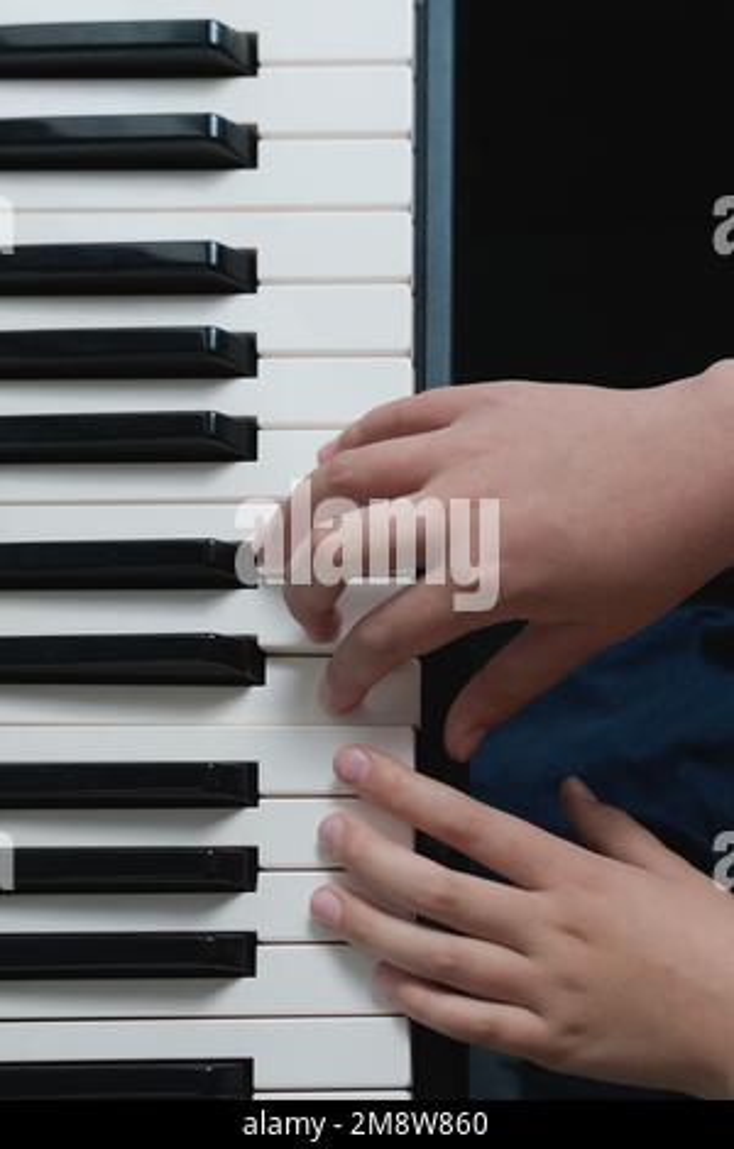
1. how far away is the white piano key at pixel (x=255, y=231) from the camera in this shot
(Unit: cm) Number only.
81.8
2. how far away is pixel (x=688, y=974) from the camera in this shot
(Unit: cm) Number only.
79.6
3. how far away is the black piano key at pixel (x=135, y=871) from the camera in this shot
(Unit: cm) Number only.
79.4
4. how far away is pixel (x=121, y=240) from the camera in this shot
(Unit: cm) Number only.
81.8
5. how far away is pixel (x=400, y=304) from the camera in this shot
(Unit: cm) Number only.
81.5
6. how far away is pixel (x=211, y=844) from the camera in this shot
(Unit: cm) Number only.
79.8
